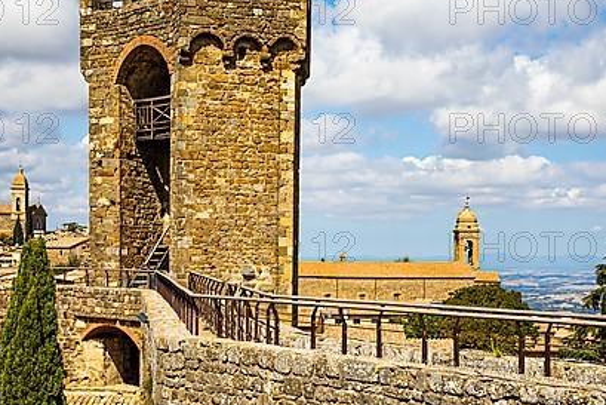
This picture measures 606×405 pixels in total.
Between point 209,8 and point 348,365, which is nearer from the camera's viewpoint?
point 348,365

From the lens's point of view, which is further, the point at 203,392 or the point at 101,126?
the point at 101,126

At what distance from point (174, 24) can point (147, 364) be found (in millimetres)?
7558

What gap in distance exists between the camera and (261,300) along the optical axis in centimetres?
851

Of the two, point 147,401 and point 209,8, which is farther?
point 209,8

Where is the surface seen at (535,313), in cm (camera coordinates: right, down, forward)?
(176, 84, 624)

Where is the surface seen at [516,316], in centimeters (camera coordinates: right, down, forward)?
(163, 87, 630)

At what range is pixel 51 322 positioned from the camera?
15332mm

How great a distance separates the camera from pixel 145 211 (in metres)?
20.5

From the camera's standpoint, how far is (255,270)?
684 inches

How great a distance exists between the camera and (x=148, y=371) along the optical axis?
1354cm

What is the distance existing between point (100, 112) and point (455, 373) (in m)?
15.0

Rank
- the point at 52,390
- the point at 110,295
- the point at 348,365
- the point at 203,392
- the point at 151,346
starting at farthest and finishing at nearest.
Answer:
the point at 110,295 > the point at 52,390 > the point at 151,346 > the point at 203,392 > the point at 348,365

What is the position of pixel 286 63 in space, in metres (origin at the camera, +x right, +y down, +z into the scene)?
(-0.36, -3.03, 17.67)

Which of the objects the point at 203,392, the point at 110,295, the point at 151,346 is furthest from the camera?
the point at 110,295

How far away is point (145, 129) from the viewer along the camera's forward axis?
64.7 ft

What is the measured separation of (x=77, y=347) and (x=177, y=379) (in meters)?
11.4

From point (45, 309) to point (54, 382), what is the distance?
1.37m

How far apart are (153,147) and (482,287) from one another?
1507 inches

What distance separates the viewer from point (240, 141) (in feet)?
57.4

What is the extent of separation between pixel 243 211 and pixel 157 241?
4.13 m

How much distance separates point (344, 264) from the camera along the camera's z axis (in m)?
70.2

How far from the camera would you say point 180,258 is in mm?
17109
